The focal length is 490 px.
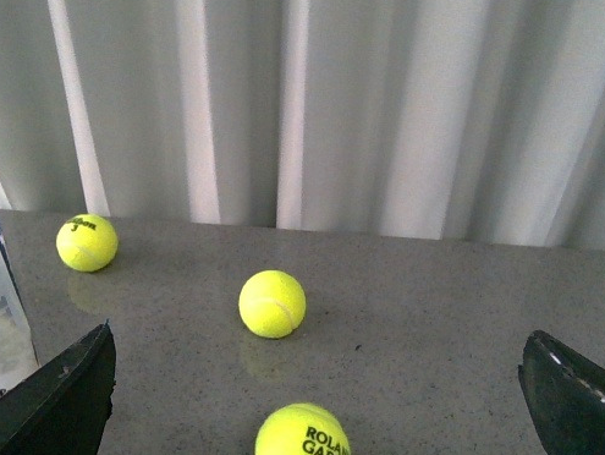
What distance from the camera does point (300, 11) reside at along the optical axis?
1.793 feet

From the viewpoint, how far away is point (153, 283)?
0.563m

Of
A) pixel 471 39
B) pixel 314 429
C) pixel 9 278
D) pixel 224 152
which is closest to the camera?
pixel 9 278

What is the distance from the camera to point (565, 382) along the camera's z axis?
0.288 feet

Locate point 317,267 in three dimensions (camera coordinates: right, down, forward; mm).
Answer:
(18, 50, 616)

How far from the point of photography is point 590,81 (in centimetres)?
58.2

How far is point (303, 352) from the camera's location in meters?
0.480

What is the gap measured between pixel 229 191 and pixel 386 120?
0.232 meters

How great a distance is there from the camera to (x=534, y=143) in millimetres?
645

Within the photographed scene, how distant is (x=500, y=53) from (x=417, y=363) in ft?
1.269

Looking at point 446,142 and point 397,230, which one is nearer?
point 446,142

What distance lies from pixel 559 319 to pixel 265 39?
18.54 inches

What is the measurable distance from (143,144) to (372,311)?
1.273ft

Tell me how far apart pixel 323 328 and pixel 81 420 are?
17.36 inches

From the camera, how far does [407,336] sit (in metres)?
0.511

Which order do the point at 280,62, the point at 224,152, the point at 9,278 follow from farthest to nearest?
the point at 224,152, the point at 280,62, the point at 9,278

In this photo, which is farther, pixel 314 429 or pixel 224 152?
pixel 224 152

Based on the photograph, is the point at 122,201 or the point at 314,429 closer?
the point at 314,429

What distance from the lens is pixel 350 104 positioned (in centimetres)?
62.5

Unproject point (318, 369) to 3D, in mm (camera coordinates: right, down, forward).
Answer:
(15, 135, 462)

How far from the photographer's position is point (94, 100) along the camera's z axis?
23.64 inches

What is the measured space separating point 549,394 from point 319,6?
0.529 m

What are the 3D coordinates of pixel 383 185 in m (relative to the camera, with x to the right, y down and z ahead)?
(0.112, -0.059, 0.692)
